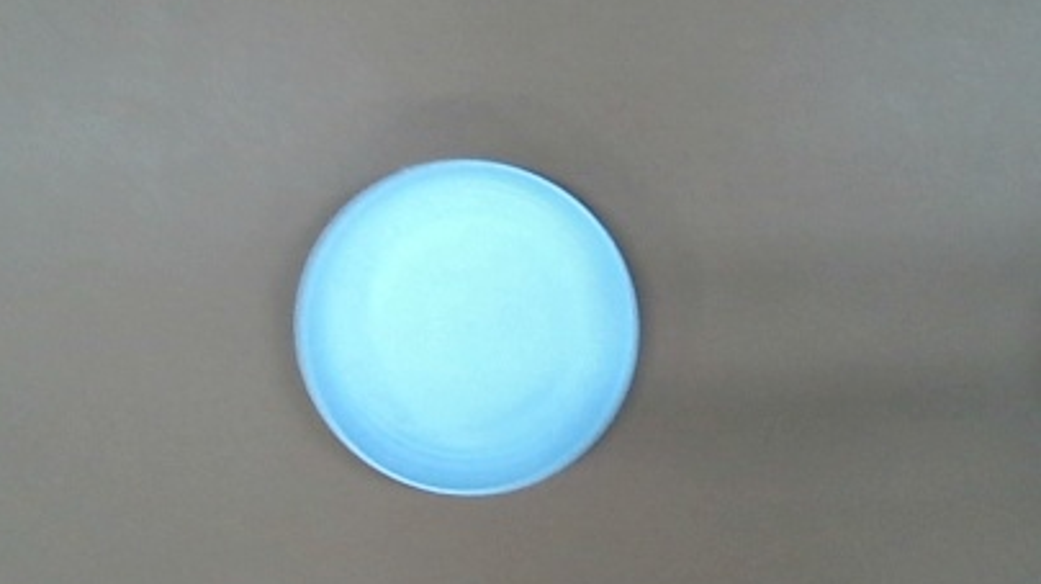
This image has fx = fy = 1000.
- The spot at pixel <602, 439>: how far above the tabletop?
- Its height is 0.0 inches.
